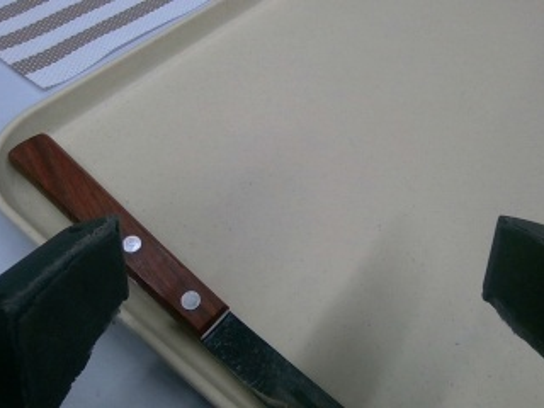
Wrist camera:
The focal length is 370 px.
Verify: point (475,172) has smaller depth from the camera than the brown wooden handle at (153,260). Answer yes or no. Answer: no
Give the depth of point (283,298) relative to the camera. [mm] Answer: 129 mm
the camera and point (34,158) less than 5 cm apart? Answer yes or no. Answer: no
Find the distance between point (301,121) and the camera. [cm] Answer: 17.4 cm
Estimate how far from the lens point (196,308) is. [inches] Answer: 4.4 in
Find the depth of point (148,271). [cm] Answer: 11.6 cm
